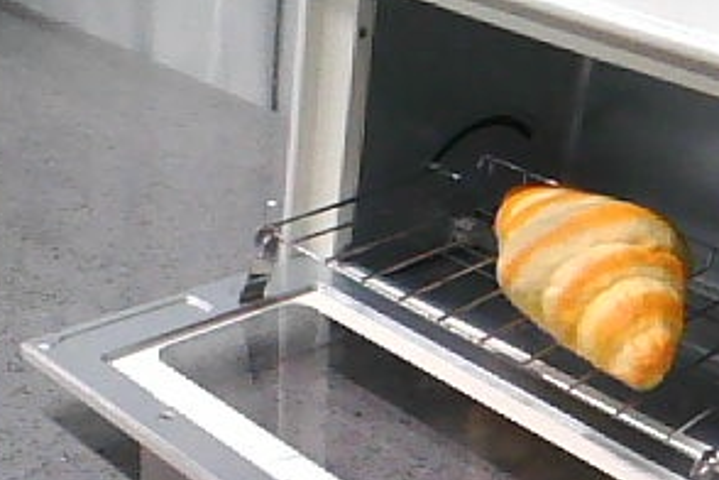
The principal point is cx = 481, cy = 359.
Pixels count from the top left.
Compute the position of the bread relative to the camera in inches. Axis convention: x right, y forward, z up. (1.8, 19.1, 1.4)
